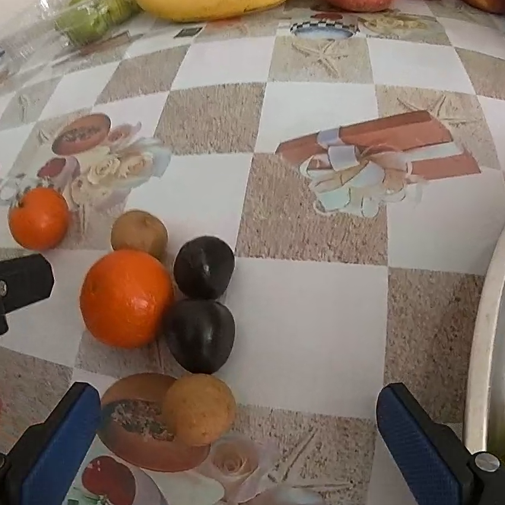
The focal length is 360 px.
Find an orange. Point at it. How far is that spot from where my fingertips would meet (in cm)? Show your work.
Where the fingertips would meet: at (239, 386), depth ≈ 12.9 cm
Orange: at (127, 289), depth ≈ 13.0 cm
Forward = object depth - fingertip depth = 13.0 - 12.9 = 0.1 cm
Right of the fingertips ≈ -4.1 cm
Down from the fingertips ≈ -3.6 cm
Total distance = √(forward² + right² + down²) = √(0.1² + (-4.1)² + (-3.6)²) = 5.5 cm
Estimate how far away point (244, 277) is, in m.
0.157
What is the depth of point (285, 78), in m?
0.204
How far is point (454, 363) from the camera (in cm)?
12.2
